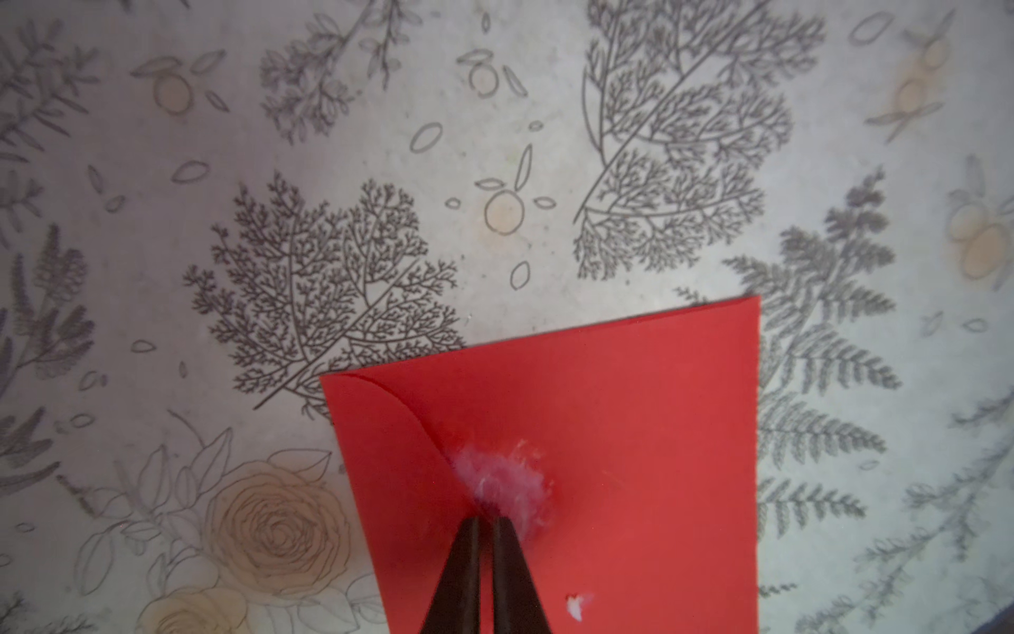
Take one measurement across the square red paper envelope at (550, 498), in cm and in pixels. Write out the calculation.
True size ≈ 10.5 cm
Edges: (365, 531), (754, 464)
Size in the image = √((754 − 365)² + (531 − 464)²) = 395 px
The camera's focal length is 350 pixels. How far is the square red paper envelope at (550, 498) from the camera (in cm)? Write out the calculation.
Depth = focal length × true size ÷ size in the image = 350 × 10.5 ÷ 395 = 9.3 cm
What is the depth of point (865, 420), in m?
0.09
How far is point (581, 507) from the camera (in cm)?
9.4
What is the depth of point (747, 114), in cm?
7.6
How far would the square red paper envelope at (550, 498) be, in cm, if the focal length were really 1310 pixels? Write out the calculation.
Depth = focal length × true size ÷ size in the image = 1310 × 10.5 ÷ 395 = 34.8 cm
